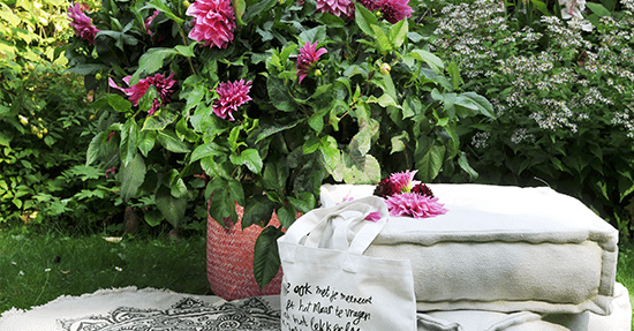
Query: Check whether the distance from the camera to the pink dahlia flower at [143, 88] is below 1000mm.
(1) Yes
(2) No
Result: 2
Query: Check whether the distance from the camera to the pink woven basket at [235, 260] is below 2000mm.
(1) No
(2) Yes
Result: 1
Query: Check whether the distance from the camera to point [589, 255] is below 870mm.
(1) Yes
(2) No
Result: 2
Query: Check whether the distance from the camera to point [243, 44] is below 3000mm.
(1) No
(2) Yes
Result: 2
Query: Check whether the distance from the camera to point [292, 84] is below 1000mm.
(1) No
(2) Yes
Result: 1
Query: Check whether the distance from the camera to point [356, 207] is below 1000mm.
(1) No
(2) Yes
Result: 1
